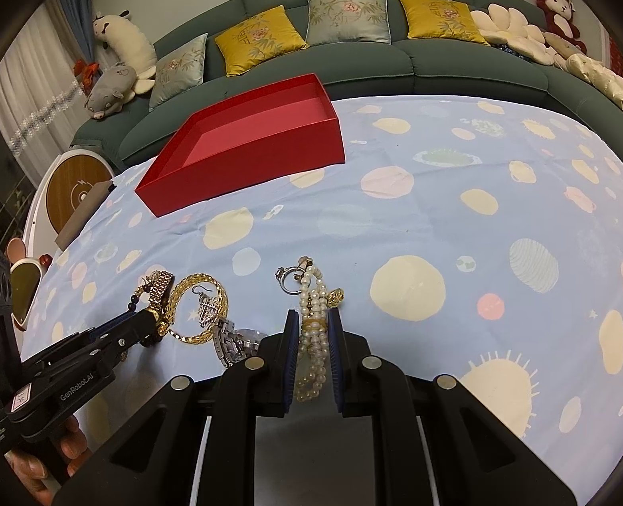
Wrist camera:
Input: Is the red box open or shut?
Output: The red box is open at the top.
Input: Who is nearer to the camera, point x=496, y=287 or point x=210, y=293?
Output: point x=496, y=287
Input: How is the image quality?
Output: Fairly clear, with wide-angle distortion.
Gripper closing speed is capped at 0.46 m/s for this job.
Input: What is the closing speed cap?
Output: 0.46 m/s
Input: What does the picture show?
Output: Black gripper jaws are over pearl strands and other jewelry on a patterned blue cloth, with a red box and a green sofa with cushions behind.
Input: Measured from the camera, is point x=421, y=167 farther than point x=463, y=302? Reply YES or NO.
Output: YES.
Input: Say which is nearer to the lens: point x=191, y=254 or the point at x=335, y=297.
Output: point at x=335, y=297
